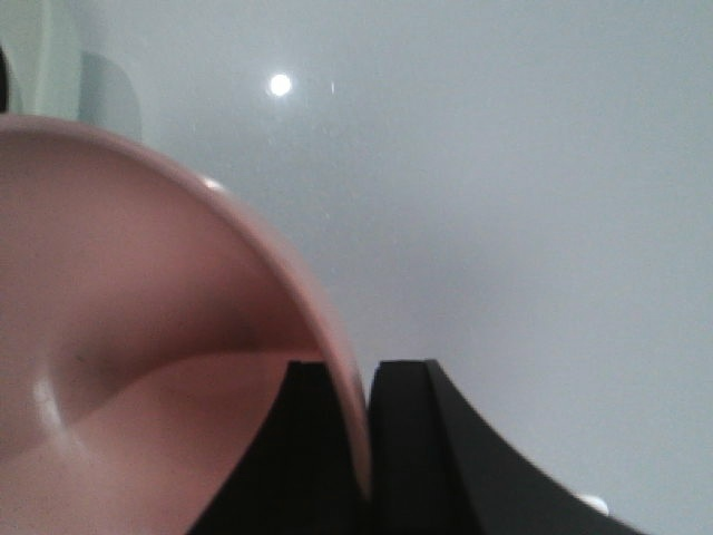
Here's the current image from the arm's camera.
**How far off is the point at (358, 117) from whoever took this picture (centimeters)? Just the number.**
29.4

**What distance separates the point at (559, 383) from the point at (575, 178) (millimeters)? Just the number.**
99

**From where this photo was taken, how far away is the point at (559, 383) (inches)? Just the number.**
10.1

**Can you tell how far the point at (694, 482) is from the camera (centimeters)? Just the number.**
24.2

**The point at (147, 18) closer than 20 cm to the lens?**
no

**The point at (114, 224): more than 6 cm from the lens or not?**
yes

